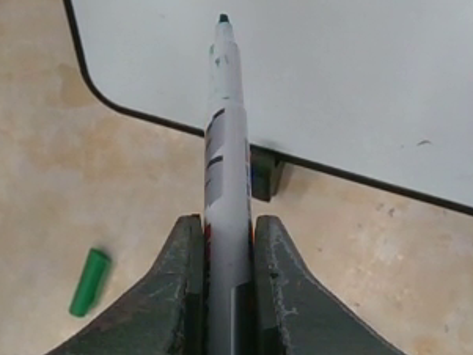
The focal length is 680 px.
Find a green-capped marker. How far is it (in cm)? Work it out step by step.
Position in the image: (99, 264)
Opposite edges: (80, 316), (101, 252)
Span in pixels = √((101 - 80)² + (316 - 252)²) = 67 px
Real span ≈ 4.2 cm
Depth = focal length × real span / span in pixels = 680 × 4.2 / 67 = 42.6 cm
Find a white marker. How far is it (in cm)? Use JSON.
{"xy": [223, 140], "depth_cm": 15.0}
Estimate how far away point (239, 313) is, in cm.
9.9
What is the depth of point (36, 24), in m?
0.450
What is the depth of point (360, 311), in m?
0.371
